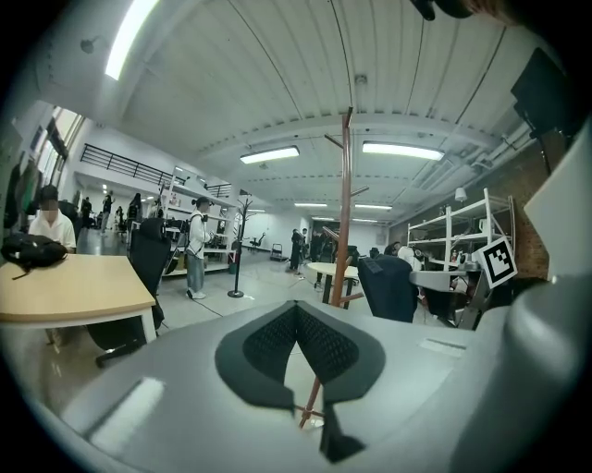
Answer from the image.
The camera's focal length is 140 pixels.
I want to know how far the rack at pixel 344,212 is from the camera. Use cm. 47.1 centimetres
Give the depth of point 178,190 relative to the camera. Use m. 2.320 metres
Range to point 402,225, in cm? 491.3 centimetres
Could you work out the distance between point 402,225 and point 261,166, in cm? 567.9 centimetres
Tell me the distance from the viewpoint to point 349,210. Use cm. 47.9 centimetres
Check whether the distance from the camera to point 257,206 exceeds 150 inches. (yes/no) Yes
